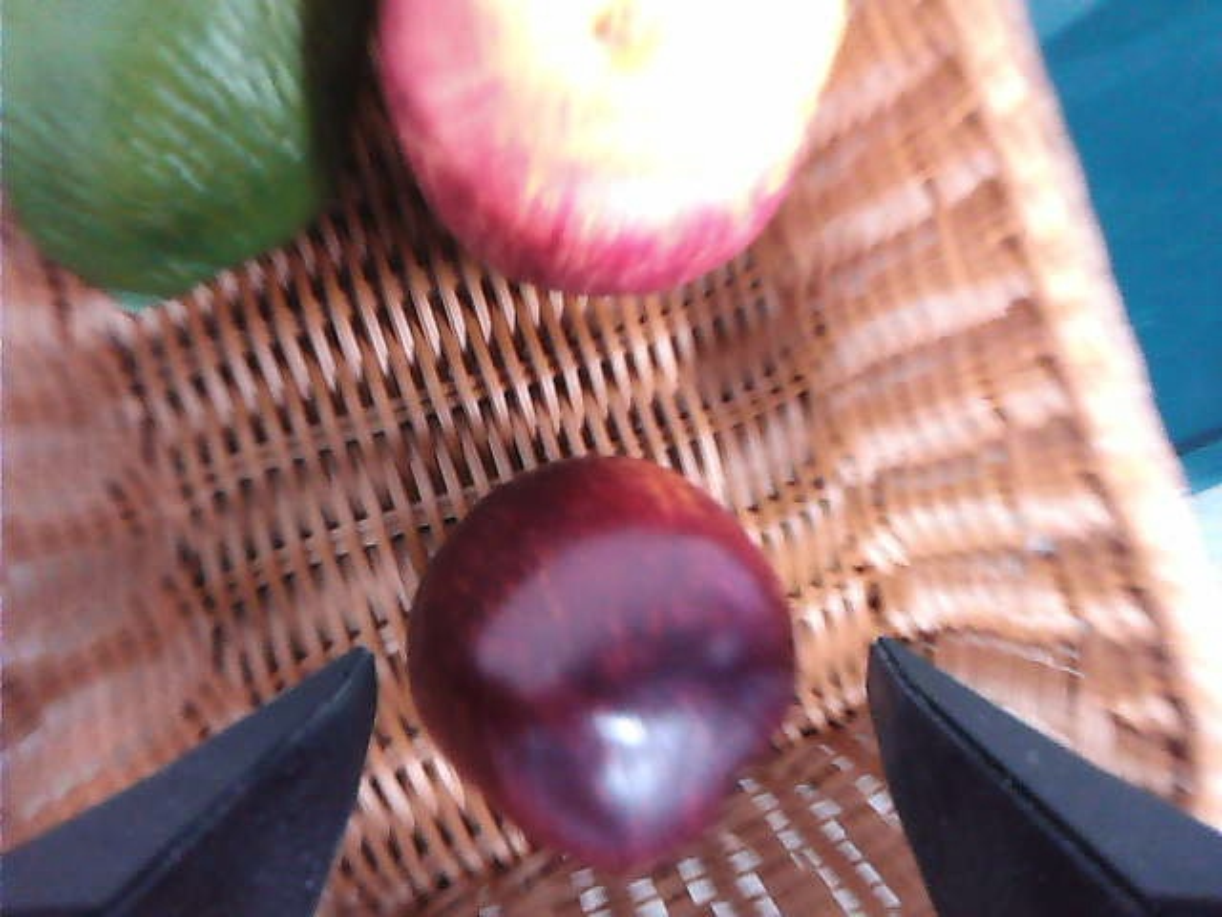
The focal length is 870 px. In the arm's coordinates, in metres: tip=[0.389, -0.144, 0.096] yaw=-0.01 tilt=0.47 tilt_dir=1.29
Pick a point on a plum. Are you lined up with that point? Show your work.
Plum: pixel (602, 656)
Where the gripper would land: (632, 667)
Offset right in the picture: about -0.005 m
Offset up in the picture: about 0.002 m
Picture right, in the arm's axes = (cos(yaw), sin(yaw)) = (cos(-0.01), sin(-0.01)) = (1.000, -0.010)
Picture up, in the arm's axes = (-sin(yaw), cos(yaw)) = (0.010, 1.000)
Move = offset right * picture right + offset up * picture up = -0.005 * (1.000, -0.010) + 0.002 * (0.010, 1.000) = (-0.005, 0.002) m
Goal = tip + move = (0.389, -0.144) + (-0.005, 0.002) = (0.384, -0.142) m
Distance to move = sqrt((-0.005)^2 + 0.002^2) = 0.005 m
Lined up (within 0.02 m)? 0.005 < 0.02, so yes
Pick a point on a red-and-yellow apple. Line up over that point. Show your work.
Red-and-yellow apple: pixel (602, 125)
Where the gripper would land: (632, 667)
Offset right in the picture: about -0.005 m
Offset up in the picture: about 0.075 m
Picture right, in the arm's axes = (cos(yaw), sin(yaw)) = (cos(-0.01), sin(-0.01)) = (1.000, -0.010)
Picture up, in the arm's axes = (-sin(yaw), cos(yaw)) = (0.010, 1.000)
Move = offset right * picture right + offset up * picture up = -0.005 * (1.000, -0.010) + 0.075 * (0.010, 1.000) = (-0.004, 0.075) m
Goal = tip + move = (0.389, -0.144) + (-0.004, 0.075) = (0.385, -0.069) m
Distance to move = sqrt((-0.004)^2 + 0.075^2) = 0.075 m
Already lined up (within 0.02 m)? 0.075 >= 0.02, so no
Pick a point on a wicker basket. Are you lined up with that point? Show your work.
Wicker basket: pixel (917, 365)
Where the gripper would land: (632, 667)
Offset right in the picture: about 0.059 m
Offset up in the picture: about 0.050 m
Picture right, in the arm's axes = (cos(yaw), sin(yaw)) = (cos(-0.01), sin(-0.01)) = (1.000, -0.010)
Picture up, in the arm's axes = (-sin(yaw), cos(yaw)) = (0.010, 1.000)
Move = offset right * picture right + offset up * picture up = 0.059 * (1.000, -0.010) + 0.050 * (0.010, 1.000) = (0.059, 0.049) m
Goal = tip + move = (0.389, -0.144) + (0.059, 0.049) = (0.448, -0.095) m
Distance to move = sqrt(0.059^2 + 0.049^2) = 0.077 m
Lined up (within 0.02 m)? 0.077 >= 0.02, so no
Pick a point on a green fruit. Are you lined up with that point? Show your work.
Green fruit: pixel (155, 134)
Where the gripper would land: (632, 667)
Offset right in the picture: about -0.069 m
Offset up in the picture: about 0.076 m
Picture right, in the arm's axes = (cos(yaw), sin(yaw)) = (cos(-0.01), sin(-0.01)) = (1.000, -0.010)
Picture up, in the arm's axes = (-sin(yaw), cos(yaw)) = (0.010, 1.000)
Move = offset right * picture right + offset up * picture up = -0.069 * (1.000, -0.010) + 0.076 * (0.010, 1.000) = (-0.068, 0.077) m
Goal = tip + move = (0.389, -0.144) + (-0.068, 0.077) = (0.321, -0.067) m
Distance to move = sqrt((-0.068)^2 + 0.077^2) = 0.103 m
Lined up (within 0.02 m)? 0.103 >= 0.02, so no
